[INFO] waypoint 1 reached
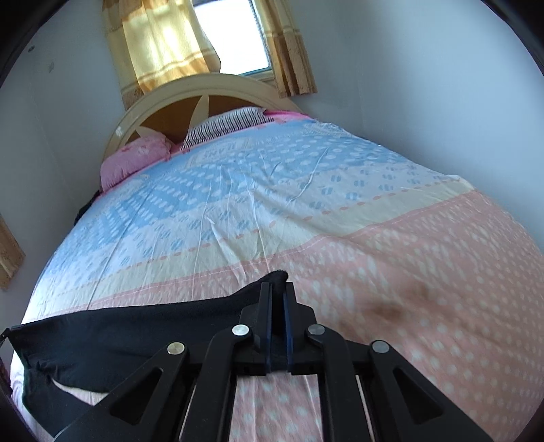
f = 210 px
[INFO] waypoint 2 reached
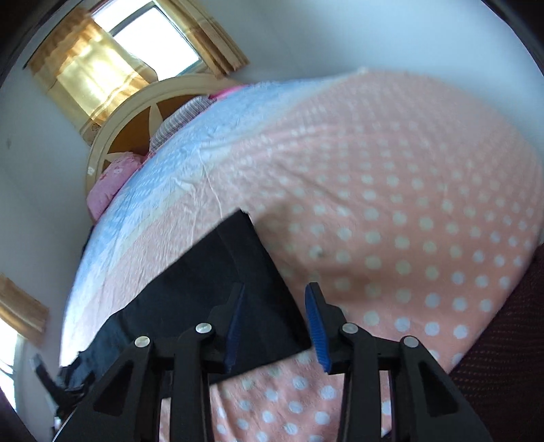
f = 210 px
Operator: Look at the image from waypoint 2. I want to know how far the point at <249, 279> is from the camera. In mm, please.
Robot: 158 mm
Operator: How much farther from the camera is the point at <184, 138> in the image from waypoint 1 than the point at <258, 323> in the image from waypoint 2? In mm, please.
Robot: 1310 mm
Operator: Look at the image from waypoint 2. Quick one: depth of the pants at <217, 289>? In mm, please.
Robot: 170 mm
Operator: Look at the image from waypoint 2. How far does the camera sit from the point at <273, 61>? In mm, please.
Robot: 1409 mm
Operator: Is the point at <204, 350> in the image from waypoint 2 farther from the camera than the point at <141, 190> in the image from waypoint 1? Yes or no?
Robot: No
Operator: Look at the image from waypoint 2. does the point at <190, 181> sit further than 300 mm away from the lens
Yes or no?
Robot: Yes
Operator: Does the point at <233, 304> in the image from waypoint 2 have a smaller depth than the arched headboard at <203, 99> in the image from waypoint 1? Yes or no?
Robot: Yes
